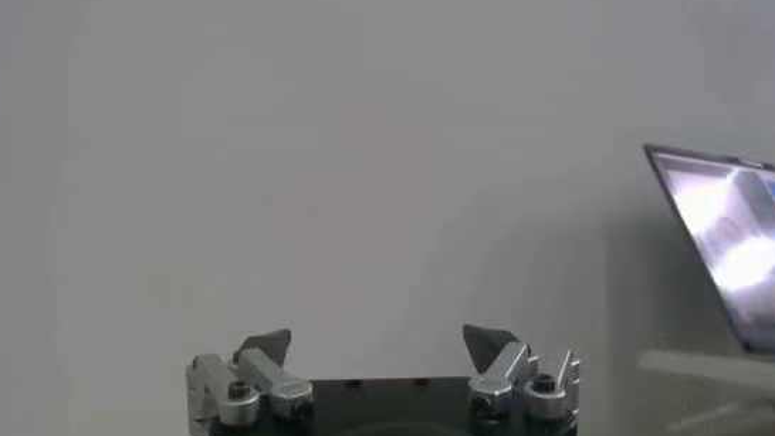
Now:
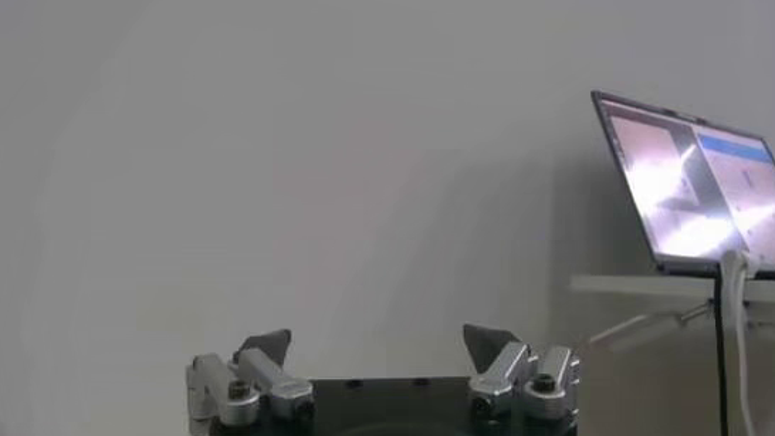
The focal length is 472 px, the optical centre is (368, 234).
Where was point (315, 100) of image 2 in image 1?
[350, 169]
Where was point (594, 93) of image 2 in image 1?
[646, 147]
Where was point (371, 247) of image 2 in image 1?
[413, 321]
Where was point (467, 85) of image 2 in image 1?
[508, 142]
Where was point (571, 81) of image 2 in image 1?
[617, 130]
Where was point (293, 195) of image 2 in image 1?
[329, 270]
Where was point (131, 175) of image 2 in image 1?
[162, 259]
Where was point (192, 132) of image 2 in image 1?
[224, 211]
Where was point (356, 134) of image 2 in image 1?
[394, 201]
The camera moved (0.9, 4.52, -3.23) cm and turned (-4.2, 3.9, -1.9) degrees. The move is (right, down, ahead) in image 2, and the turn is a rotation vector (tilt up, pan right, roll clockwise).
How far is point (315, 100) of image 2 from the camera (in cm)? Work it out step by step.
Same point in image 1: (350, 169)
Lens distortion: small
With the camera's turn undone = (350, 169) rotated by (4.2, -3.9, 1.9) degrees = (320, 132)
Disparity in y = 132 - 100 = 32 px
Pixels from centre = 132 - 234 = -102 px
Depth = (focal length · move down - pixels from centre · move ahead) / disparity = (472 · 4.52 - (-102) · (-3.23)) / 32 = (2133.44 - 329.46) / 32 = 1803.98 / 32 = 56.4 cm
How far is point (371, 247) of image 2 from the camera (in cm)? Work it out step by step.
Same point in image 1: (413, 321)
Lens distortion: small
With the camera's turn undone = (413, 321) rotated by (4.2, -3.9, 1.9) degrees = (378, 286)
Disparity in y = 286 - 247 = 39 px
Pixels from centre = 286 - 234 = 52 px
Depth = (focal length · move down - pixels from centre · move ahead) / disparity = (472 · 4.52 - 52 · (-3.23)) / 39 = (2133.44 - (-167.96)) / 39 = 2301.4 / 39 = 59.0 cm
